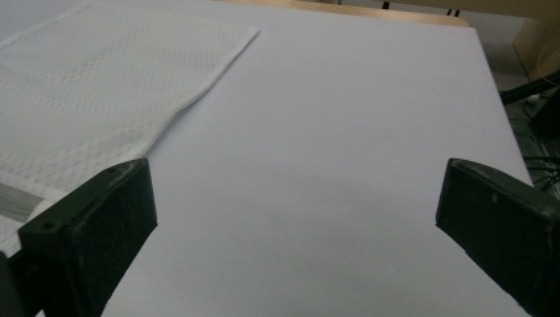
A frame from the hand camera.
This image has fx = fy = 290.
Estimate the camera's range to the spot at (503,139). 22.1 centimetres
Looking at this photo, would you say the bag near (99,85) is nearer to the camera than the spot at (291,188)? nope
So how far away from us is the spot at (291,19) in this picture? 38.2 centimetres
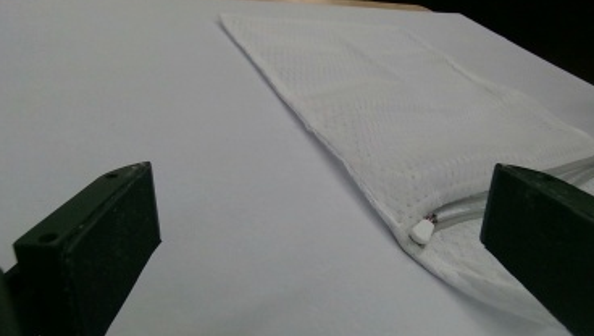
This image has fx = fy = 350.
Estimate the camera's range to the bag near (409,115). 32.5 centimetres
Looking at this photo, would you say the spot at (541,31) is nearer to the camera than the spot at (404,81)? nope
So how far away from us is the spot at (289,241) in this picture? 19.3 centimetres
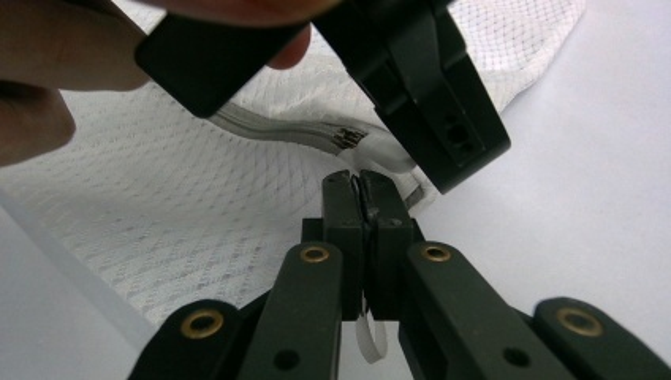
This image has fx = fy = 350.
Estimate the camera's range to the thin white strip near (367,336). 9.3 centimetres
Looking at this photo, would you say the spot at (299,200) is nearer to the camera than the spot at (621,29)? yep
So how far away from us is the spot at (41,285) in this picture? 12.4 centimetres
